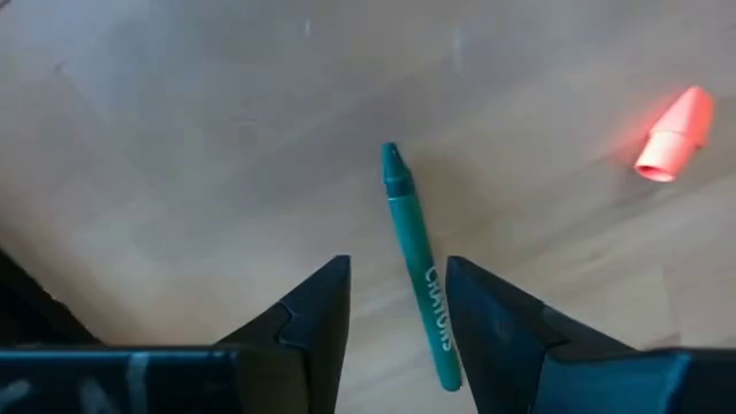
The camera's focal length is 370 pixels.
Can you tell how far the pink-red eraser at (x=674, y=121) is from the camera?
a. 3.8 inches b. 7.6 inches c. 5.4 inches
a. 3.8 inches
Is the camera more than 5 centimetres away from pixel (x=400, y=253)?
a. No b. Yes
b. Yes
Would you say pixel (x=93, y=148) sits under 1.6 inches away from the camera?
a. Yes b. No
b. No
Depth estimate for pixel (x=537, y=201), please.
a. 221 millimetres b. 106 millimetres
b. 106 millimetres
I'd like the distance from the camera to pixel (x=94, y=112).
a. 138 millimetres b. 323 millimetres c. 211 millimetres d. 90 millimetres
d. 90 millimetres
